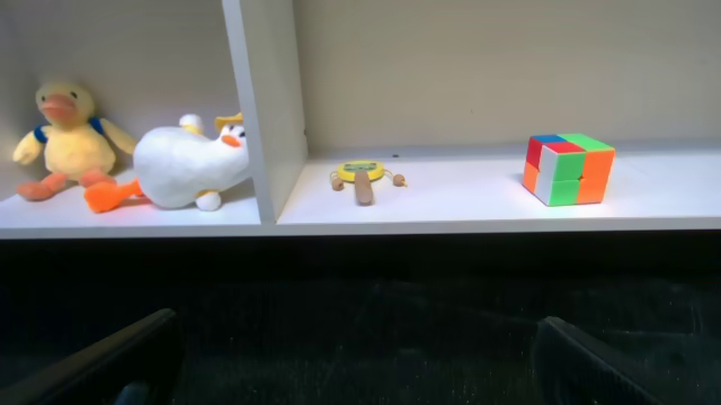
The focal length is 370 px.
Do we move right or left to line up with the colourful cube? Right, that's it.
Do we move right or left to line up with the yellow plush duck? Left, that's it.
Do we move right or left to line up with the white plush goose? Left, that's it.
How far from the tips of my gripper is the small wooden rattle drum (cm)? The small wooden rattle drum is 28.7 centimeters away.
